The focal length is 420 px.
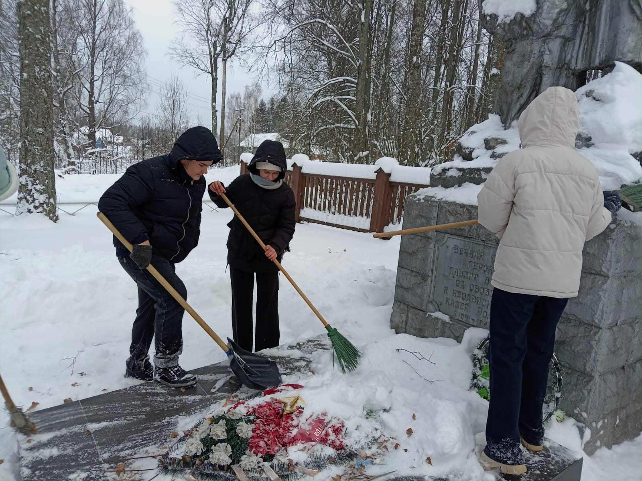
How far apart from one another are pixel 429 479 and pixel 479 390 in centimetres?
90

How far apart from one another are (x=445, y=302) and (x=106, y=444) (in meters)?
2.50

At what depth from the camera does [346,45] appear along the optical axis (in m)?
12.6

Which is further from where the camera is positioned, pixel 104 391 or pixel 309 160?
pixel 309 160

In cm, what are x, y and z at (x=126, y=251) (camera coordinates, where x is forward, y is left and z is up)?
(270, 126, -7)

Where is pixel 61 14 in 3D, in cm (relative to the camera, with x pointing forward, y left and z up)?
(2105, 1304, 1139)

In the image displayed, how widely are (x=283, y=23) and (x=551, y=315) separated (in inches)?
520

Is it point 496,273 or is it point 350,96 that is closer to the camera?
point 496,273

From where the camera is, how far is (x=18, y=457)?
2.09 m

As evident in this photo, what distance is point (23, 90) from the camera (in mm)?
7574

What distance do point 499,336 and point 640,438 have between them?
1.91 metres

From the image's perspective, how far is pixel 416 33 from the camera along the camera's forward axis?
9.88 meters

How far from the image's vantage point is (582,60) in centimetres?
300

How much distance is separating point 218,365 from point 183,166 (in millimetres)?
1468

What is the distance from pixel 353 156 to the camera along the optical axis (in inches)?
493

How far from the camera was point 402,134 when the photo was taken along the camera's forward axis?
440 inches

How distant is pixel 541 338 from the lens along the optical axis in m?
2.07

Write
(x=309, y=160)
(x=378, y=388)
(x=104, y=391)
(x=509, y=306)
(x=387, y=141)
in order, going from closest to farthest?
(x=509, y=306) → (x=378, y=388) → (x=104, y=391) → (x=309, y=160) → (x=387, y=141)

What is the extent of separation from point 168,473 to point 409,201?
269 cm

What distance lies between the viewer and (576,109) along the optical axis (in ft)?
6.38

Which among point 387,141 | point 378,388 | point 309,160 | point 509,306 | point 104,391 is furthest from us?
point 387,141

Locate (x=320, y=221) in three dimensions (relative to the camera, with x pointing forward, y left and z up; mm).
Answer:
(10172, 5, 473)

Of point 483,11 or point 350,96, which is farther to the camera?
point 350,96
